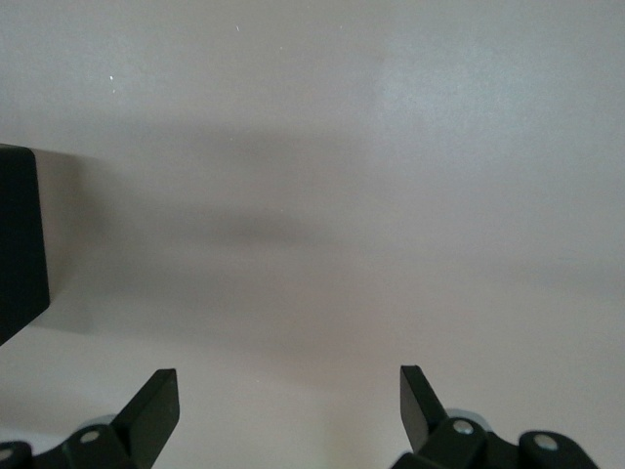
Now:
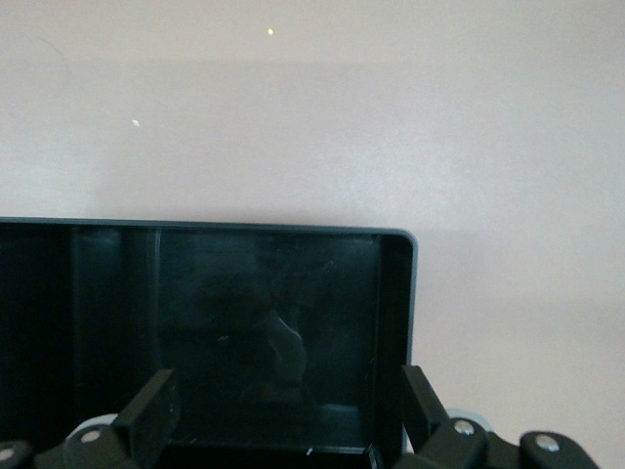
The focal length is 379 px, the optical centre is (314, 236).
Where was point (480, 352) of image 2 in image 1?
out of view
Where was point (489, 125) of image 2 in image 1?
out of view
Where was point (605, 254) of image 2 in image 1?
out of view
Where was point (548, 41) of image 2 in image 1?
out of view
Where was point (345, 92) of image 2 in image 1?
out of view
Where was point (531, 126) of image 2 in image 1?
out of view
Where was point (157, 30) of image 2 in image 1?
out of view
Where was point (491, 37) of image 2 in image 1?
out of view
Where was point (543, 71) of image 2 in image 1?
out of view
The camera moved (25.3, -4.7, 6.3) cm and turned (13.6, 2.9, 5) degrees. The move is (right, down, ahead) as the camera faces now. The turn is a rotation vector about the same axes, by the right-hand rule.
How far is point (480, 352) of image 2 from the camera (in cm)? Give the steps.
Same point in image 1: out of view, so can't triangulate
Depth by eye: about 36.4 cm
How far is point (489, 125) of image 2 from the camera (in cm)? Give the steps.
Same point in image 1: out of view, so can't triangulate
Depth by eye: about 35.0 cm
